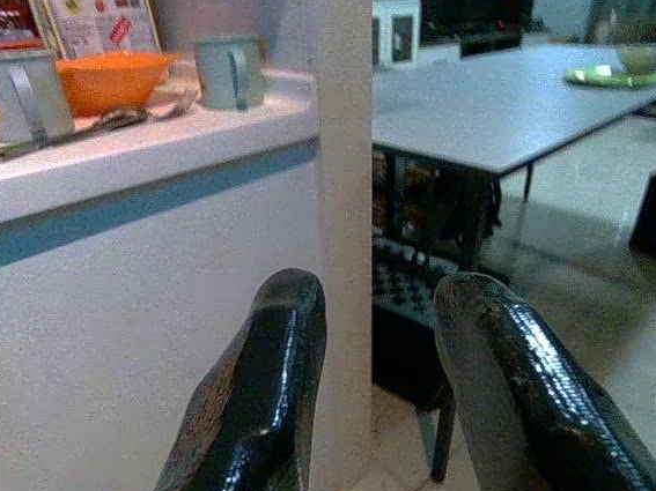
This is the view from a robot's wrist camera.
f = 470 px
In the real scene, the surface at x=101, y=188 and the green plate at x=616, y=74 are separated by 45 in, point to point.
Of the green plate at x=616, y=74 and the surface at x=188, y=280, the shallower in depth is the surface at x=188, y=280.
The distance between the lens and the surface at x=101, y=188 is 16 in.
The surface at x=46, y=438 has a depth from the camera of 19 in.
The surface at x=71, y=428 lies at roughly 19 in from the camera.
Seen from the camera, the surface at x=12, y=203 lies at a depth of 15 in.
